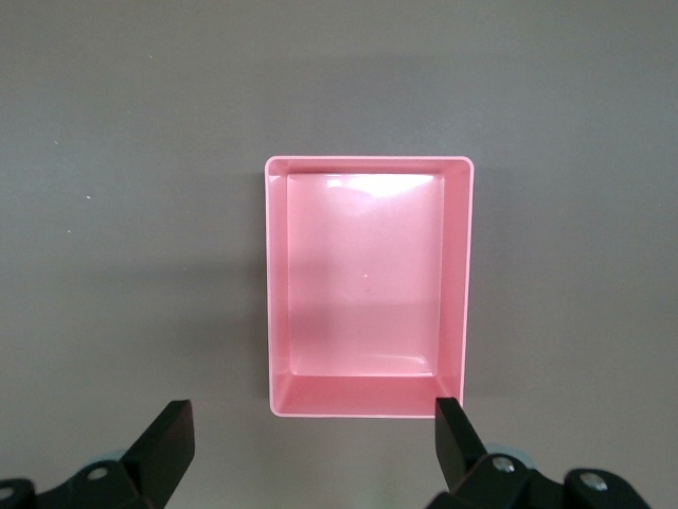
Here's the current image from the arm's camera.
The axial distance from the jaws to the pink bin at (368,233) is 423 millimeters.
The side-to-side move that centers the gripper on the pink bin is 52 millimeters right.
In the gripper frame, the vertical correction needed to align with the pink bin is 43 millimeters up.
